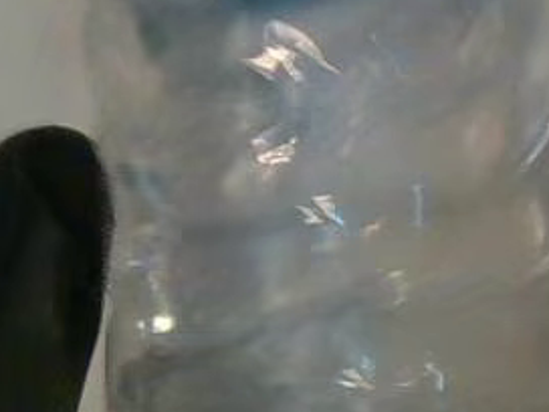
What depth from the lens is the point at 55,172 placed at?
88 mm

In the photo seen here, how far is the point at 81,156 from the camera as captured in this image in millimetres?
91

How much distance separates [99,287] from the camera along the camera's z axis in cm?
9.7

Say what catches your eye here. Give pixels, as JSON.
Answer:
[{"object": "bottle", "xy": [311, 148]}]

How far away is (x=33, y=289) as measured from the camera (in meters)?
0.077

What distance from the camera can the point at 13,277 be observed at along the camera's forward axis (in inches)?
2.93
